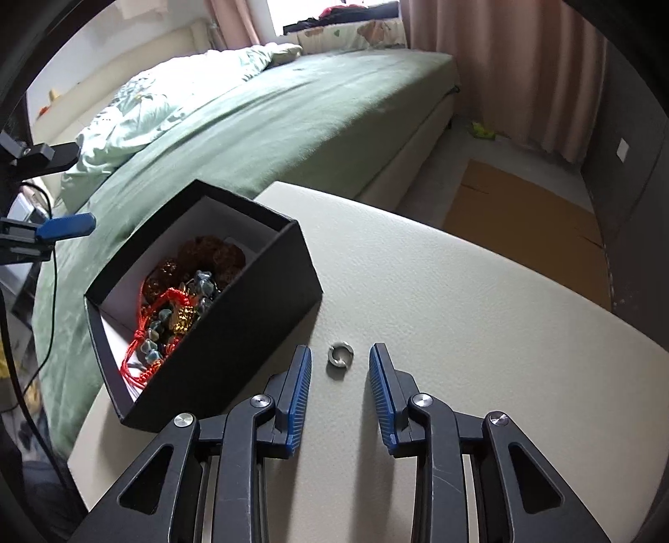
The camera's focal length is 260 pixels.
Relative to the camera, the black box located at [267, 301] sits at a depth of 4.4 in.
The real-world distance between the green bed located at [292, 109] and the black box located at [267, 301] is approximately 16.6 in.
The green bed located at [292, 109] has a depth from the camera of 14.8 in.
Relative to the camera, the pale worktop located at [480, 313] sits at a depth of 5.1 in.
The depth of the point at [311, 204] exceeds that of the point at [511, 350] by 3.3 in.
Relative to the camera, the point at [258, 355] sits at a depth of 4.9 in.
